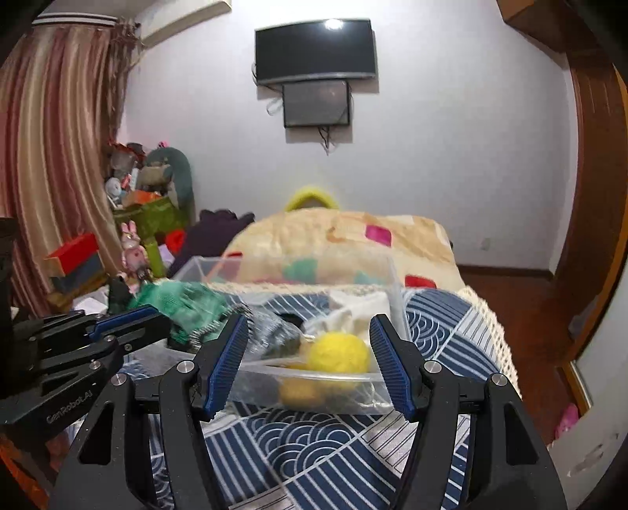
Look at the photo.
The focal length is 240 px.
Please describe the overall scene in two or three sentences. Two black gripper arms with blue pads reach toward a clear plastic container holding a green cloth, a white cloth and a bright yellow item. The container rests on a blue-and-white patterned cover, with a beige blanket behind it. In the background are a pale wall with a dark screen, striped curtains, and a cluttered pile of belongings on the left.
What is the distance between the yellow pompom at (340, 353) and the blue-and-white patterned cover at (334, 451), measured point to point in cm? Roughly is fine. 9 centimetres
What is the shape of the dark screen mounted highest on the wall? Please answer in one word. Rectangular
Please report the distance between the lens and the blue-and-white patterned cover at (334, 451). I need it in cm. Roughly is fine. 15 centimetres
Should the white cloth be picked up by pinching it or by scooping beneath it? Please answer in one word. Pinching
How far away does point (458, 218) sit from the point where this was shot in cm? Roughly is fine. 141 centimetres
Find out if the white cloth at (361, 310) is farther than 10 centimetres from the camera yep
